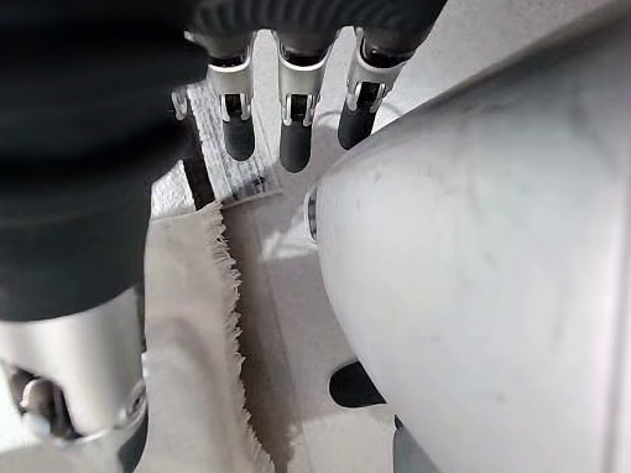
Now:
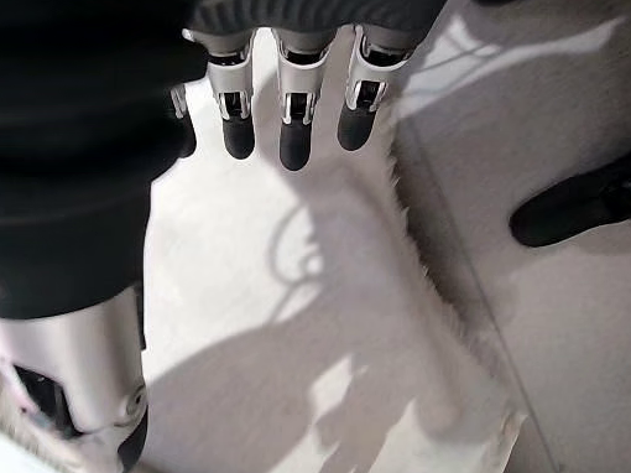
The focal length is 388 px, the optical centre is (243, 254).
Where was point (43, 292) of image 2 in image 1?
on the gripper
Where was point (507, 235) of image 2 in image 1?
[326, 391]
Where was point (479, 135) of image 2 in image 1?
[319, 302]
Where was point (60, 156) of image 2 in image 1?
on the gripper
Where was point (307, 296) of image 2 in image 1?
hidden
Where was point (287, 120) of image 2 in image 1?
on the gripper
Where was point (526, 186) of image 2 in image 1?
[347, 352]
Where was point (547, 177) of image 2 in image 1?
[363, 350]
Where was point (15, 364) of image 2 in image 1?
on the gripper
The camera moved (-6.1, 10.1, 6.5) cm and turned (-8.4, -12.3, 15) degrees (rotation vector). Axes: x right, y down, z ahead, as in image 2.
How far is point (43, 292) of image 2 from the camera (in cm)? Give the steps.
Match in image 1: it moves with the camera, so can't triangulate
Depth: about 8.0 cm
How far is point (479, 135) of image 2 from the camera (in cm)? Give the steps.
Match in image 1: (319, 302)
Lens distortion: small
Corrected for the turn = (319, 302) rotated by (8.4, 12.3, -15) degrees = (413, 213)
Shift in y = 213 - 135 = 78 px
Pixels from centre = 213 - 254 = -41 px
Depth = (focal length * move down - pixels from centre * move ahead) / shift = (388 * 10.1 - (-41) * 6.5) / 78 = (3918.8 - (-266.5)) / 78 = 4185.3 / 78 = 53.7 cm
